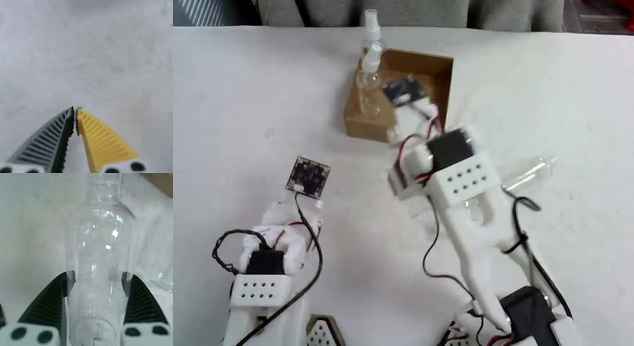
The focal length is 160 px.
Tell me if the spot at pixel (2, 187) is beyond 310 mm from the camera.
nope
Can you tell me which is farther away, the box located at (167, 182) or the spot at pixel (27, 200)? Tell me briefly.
The spot at pixel (27, 200) sits farther back.
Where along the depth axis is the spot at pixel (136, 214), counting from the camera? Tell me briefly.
Approximately 218 mm.
